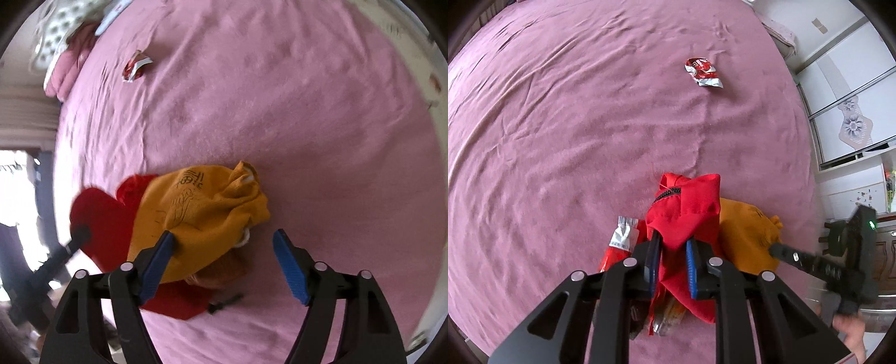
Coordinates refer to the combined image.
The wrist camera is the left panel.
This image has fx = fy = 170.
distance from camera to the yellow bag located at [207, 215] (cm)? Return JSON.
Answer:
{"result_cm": 12.3}
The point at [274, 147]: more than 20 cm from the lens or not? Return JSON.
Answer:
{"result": false}
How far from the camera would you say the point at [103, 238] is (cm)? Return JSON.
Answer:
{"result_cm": 15.7}
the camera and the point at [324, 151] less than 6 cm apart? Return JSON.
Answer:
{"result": false}
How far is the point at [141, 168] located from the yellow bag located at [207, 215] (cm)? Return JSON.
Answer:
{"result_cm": 16.2}
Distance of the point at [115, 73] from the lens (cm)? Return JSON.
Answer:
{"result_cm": 30.0}
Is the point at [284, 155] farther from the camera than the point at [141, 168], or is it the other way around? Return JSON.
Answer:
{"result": "point at [141, 168]"}
